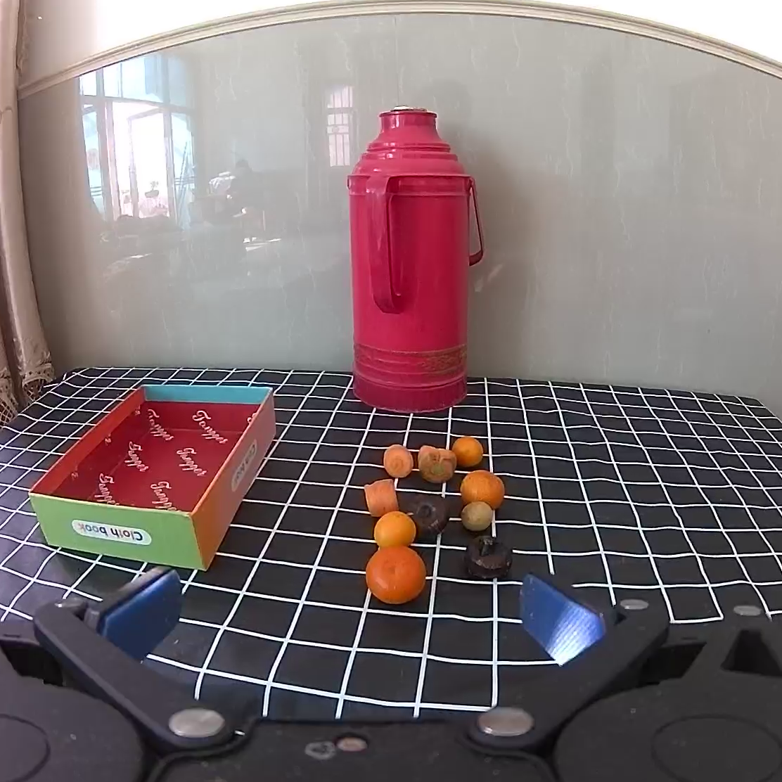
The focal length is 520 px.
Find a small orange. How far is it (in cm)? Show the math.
Pixel: (394, 569)
Endpoints: (366, 575), (425, 575)
Size in pixels = 425 - 366 = 59 px
Real size ~ 4.2 cm
Distance = focal length * real size / size in pixels = 520 * 4.2 / 59 = 37.0 cm
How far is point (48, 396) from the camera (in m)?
0.725
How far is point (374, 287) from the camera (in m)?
0.546
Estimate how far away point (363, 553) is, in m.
0.416
